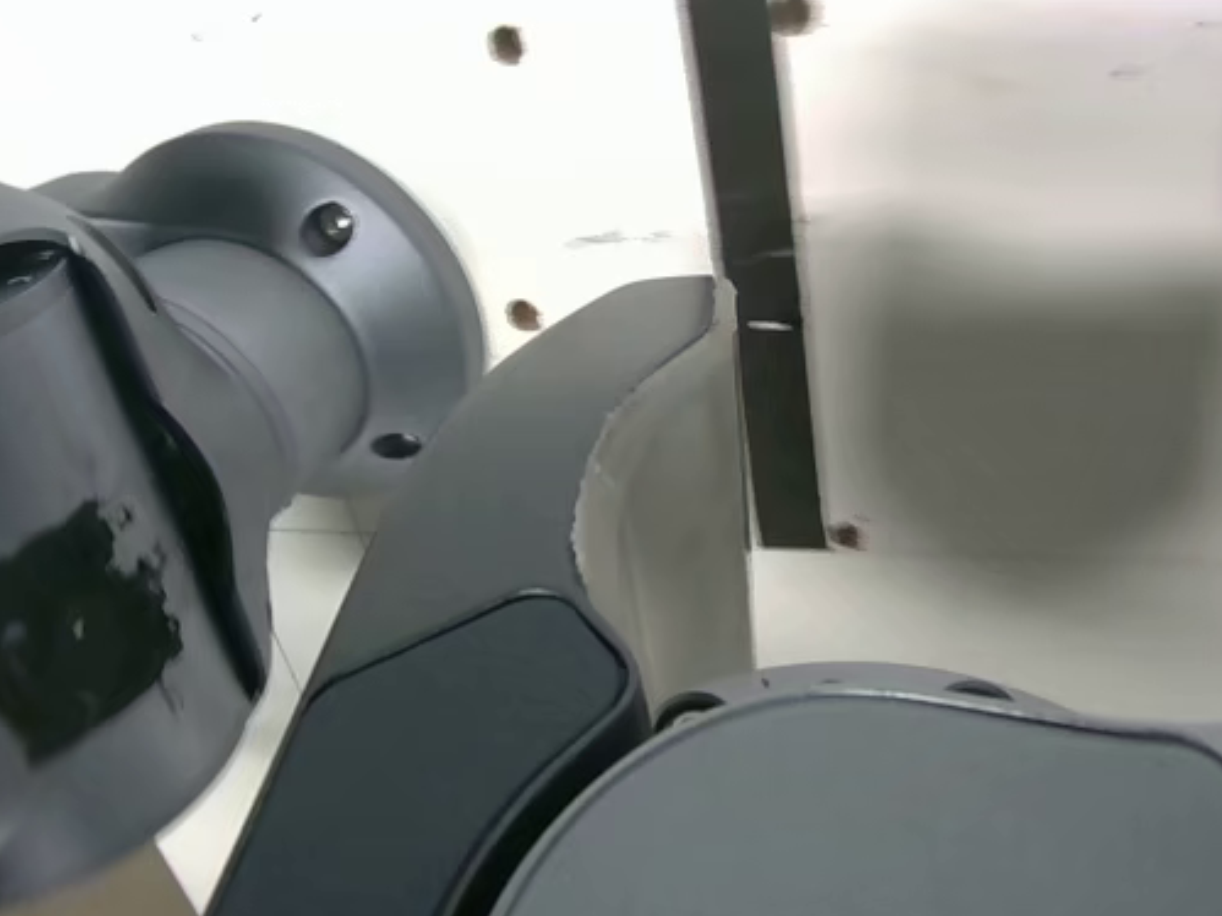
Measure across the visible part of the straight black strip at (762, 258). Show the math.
True span ≈ 1.9 cm
Edge pixels: (719, 264), (797, 255)
Apparent span = sqrt((797 - 719)^2 + (264 - 255)^2) = 79 px
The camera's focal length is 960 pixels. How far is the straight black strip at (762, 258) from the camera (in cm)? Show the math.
Depth = focal length * true span / apparent span = 960 * 1.9 / 79 = 23.1 cm
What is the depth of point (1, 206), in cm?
15.6
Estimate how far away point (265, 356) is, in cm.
20.5
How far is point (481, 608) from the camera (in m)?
0.074
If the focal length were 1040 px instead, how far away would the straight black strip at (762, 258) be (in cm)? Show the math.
Depth = focal length * true span / apparent span = 1040 * 1.9 / 79 = 25.0 cm
